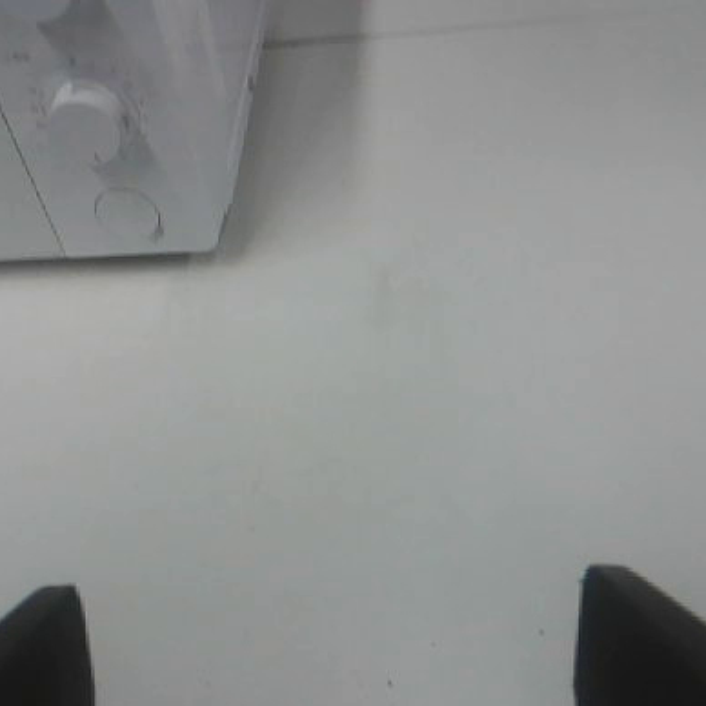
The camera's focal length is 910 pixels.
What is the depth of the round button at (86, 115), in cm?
43.2
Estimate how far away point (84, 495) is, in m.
0.440
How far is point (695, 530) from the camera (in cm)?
40.2
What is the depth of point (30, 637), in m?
0.096
